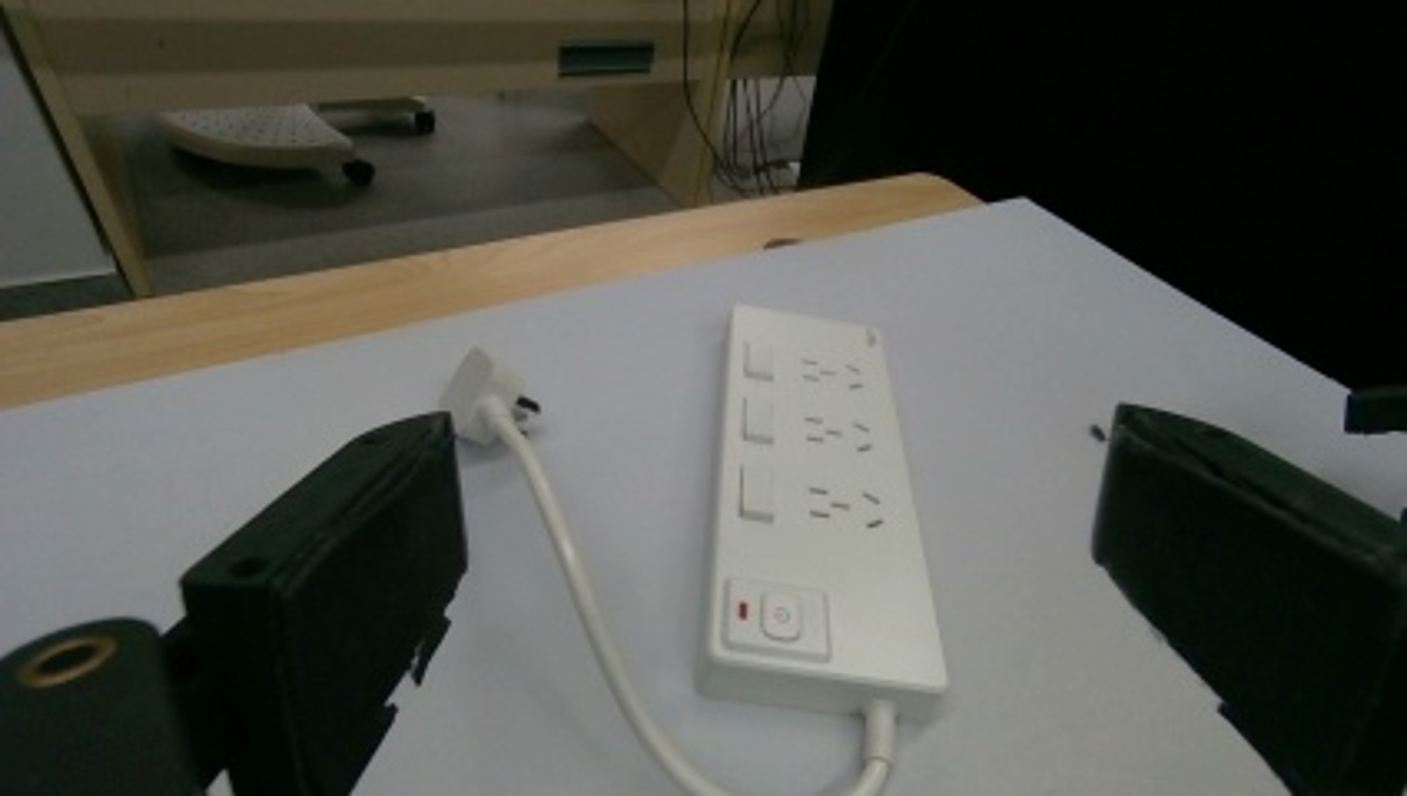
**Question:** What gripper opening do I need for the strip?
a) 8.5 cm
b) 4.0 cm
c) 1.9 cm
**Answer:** a

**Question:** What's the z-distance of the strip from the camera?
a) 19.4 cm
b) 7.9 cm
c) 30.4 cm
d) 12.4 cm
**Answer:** c

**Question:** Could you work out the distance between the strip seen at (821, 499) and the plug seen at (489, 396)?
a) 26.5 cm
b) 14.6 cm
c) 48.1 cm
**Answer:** b

